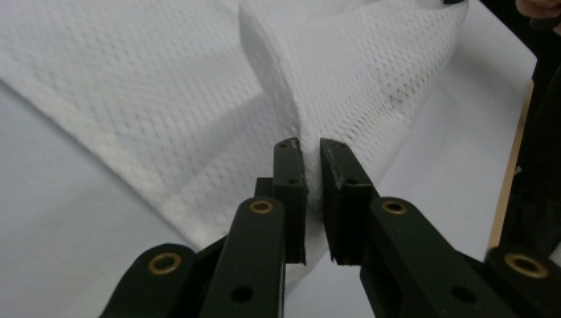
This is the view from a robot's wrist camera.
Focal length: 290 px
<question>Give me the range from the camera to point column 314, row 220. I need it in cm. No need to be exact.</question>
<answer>10 cm</answer>
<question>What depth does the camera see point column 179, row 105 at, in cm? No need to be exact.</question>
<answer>17 cm</answer>
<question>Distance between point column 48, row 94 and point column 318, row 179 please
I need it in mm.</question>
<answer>141 mm</answer>
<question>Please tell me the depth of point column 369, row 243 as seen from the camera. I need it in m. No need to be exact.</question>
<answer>0.07 m</answer>
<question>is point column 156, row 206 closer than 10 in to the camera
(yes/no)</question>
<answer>Yes</answer>
